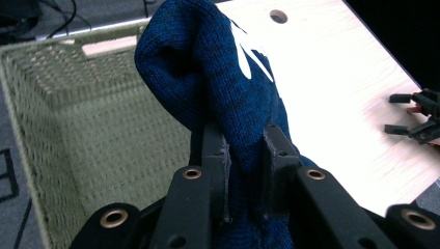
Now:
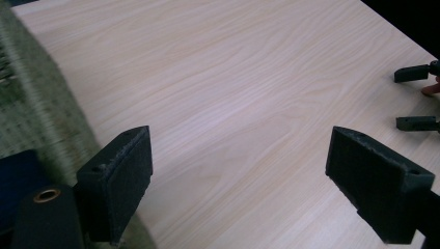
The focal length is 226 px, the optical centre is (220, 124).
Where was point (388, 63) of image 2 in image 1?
[387, 89]
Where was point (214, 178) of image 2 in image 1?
hidden
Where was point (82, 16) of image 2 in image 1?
hidden
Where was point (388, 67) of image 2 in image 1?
[386, 92]
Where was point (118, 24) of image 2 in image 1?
hidden
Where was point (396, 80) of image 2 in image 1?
[390, 101]
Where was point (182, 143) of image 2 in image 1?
hidden
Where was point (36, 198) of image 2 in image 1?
on the gripper
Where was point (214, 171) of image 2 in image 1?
hidden
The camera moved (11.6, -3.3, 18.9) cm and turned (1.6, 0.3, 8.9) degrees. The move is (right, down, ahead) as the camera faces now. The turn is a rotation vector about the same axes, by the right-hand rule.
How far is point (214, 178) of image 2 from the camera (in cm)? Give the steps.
In image 1: hidden, so can't triangulate
Estimated depth ≈ 25.2 cm
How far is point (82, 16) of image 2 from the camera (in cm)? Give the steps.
In image 1: hidden, so can't triangulate
Estimated depth ≈ 33.2 cm
